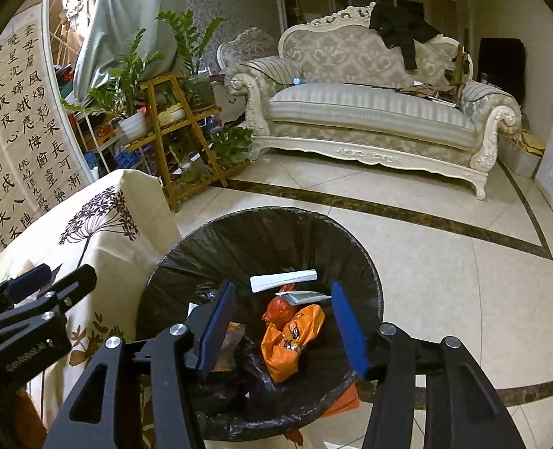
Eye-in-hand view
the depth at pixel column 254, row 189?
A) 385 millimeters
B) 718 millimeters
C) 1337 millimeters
C
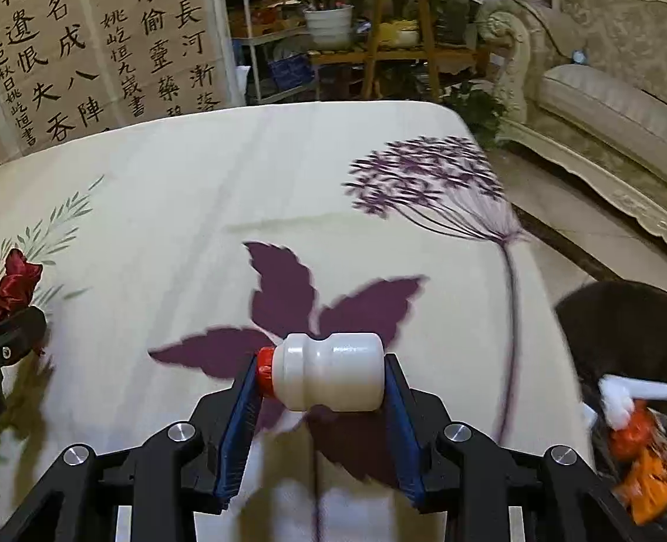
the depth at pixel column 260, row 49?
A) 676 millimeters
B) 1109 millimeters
B
